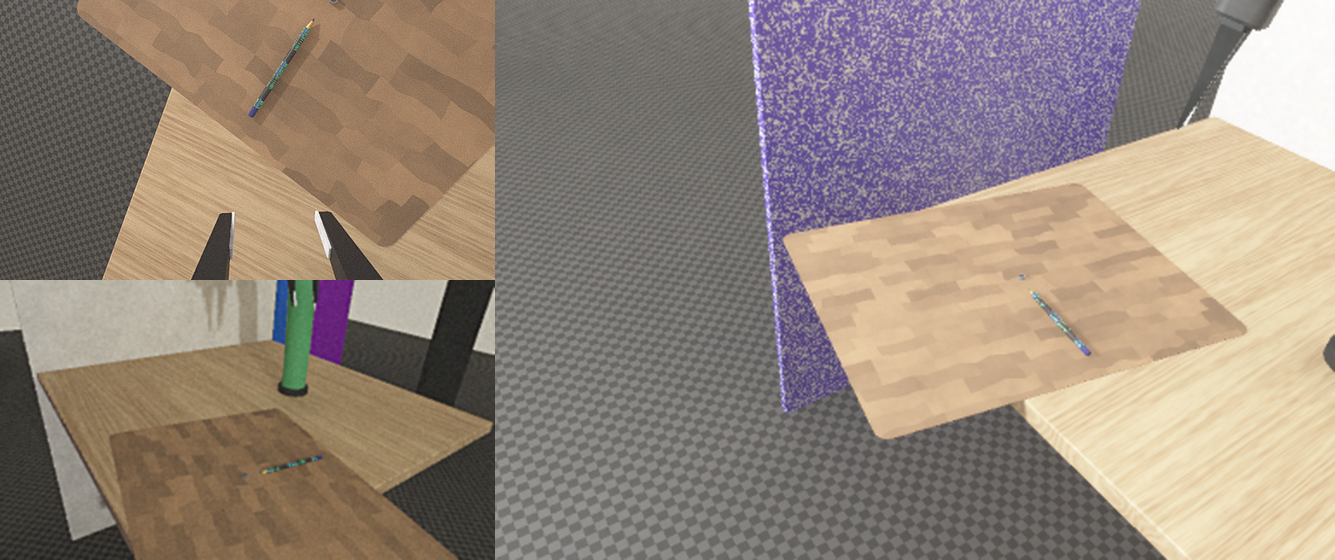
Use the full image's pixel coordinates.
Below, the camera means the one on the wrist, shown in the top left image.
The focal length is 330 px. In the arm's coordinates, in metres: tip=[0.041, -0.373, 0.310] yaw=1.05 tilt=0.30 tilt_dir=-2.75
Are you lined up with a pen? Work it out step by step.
Pen: at (280, 69)
Spot straight below the gripper: (312, 127)
Gap right in the picture ≈ -0.039 m
Gap up in the picture ≈ 0.073 m
Picture right, in the arm's axes = (cos(yaw), sin(yaw)) = (cos(1.05), sin(1.05)) = (0.498, 0.867)
Picture up, in the arm's axes = (-sin(yaw), cos(yaw)) = (-0.867, 0.498)
Move = gap right × picture right + gap up × picture up = -0.039 × (0.498, 0.867) + 0.073 × (-0.867, 0.498) = (-0.083, 0.003) m
Target = tip + move = (0.041, -0.373) + (-0.083, 0.003) = (-0.042, -0.370) m
Distance to move = √((-0.083)² + 0.003²) = 0.083 m
Lined up (within 0.02 m)? 0.083 ≥ 0.02, so no
